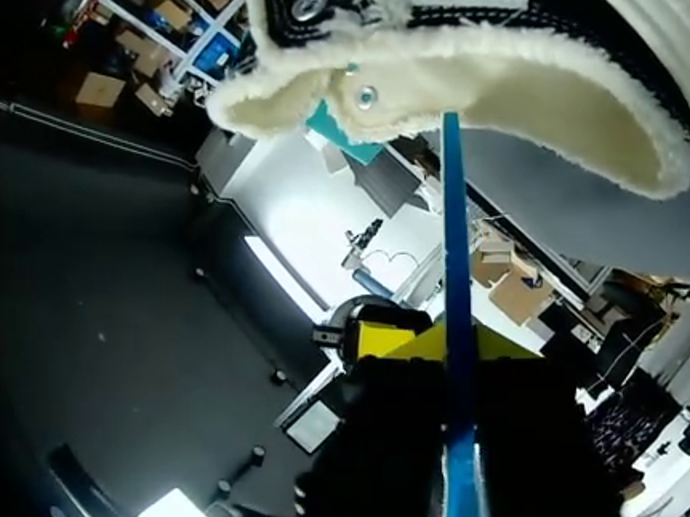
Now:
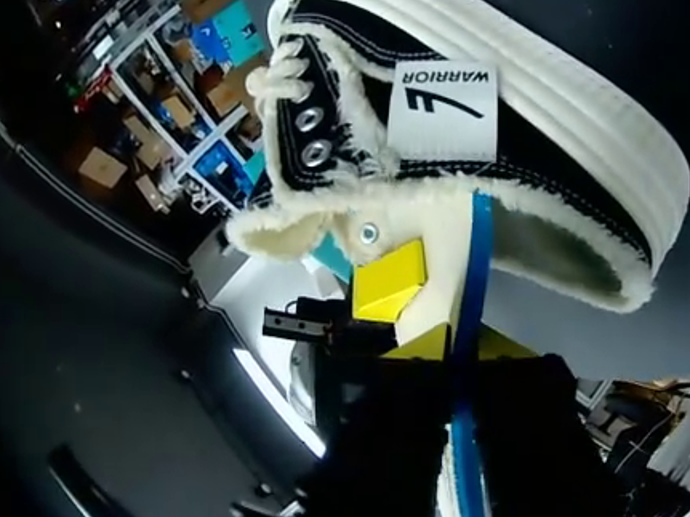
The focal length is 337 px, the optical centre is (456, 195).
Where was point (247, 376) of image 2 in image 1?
[258, 261]
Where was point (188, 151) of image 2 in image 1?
[186, 50]
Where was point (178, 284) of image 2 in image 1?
[187, 182]
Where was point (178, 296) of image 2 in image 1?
[187, 195]
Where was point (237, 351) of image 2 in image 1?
[248, 238]
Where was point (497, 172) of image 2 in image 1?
[528, 20]
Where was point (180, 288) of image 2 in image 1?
[189, 187]
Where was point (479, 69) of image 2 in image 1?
out of view
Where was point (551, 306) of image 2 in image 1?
[564, 184]
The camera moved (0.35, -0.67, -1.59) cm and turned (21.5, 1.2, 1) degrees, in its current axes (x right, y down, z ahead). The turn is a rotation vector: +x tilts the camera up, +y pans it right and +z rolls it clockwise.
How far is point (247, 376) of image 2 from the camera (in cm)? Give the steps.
In image 1: (258, 261)
Lens distortion: too large to triangulate
Estimated depth ~ 284.9 cm
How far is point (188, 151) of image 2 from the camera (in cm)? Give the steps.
In image 1: (186, 50)
Lens distortion: too large to triangulate
Estimated depth ~ 215.8 cm
